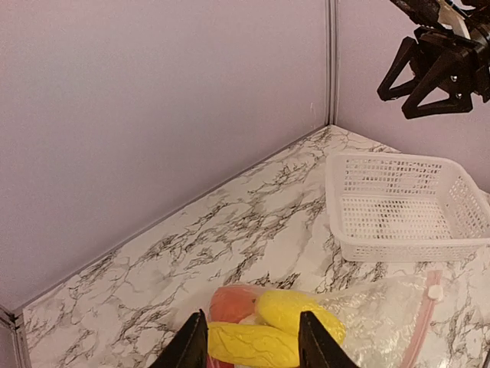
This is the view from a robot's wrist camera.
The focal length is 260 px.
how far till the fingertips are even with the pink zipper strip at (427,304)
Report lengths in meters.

Estimated 0.172 meters.

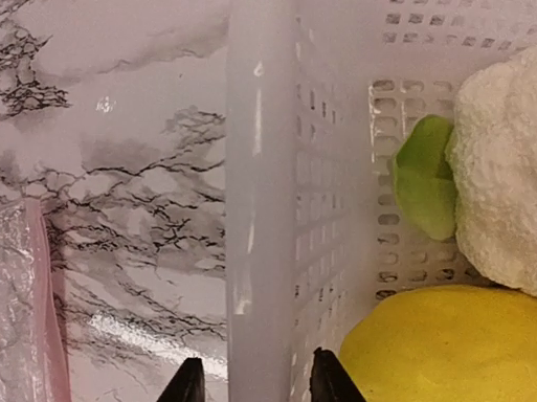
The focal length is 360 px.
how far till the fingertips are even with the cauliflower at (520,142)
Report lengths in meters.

Estimated 0.037 meters.

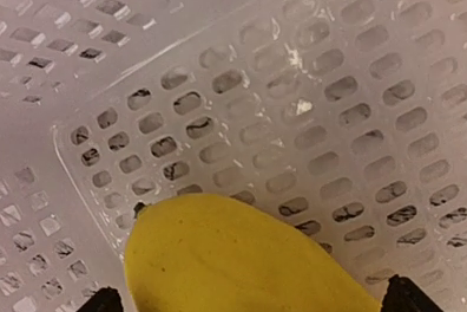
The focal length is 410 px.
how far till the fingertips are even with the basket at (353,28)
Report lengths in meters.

Estimated 0.059 meters.

